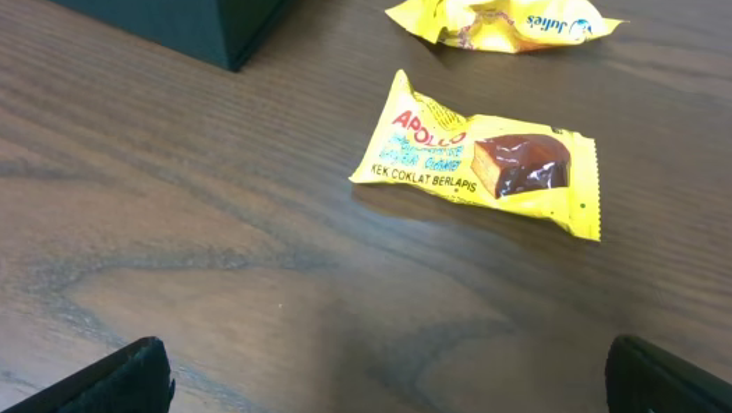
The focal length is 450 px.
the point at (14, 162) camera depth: 195 mm
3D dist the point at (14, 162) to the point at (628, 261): 275 mm
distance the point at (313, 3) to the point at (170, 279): 174 mm
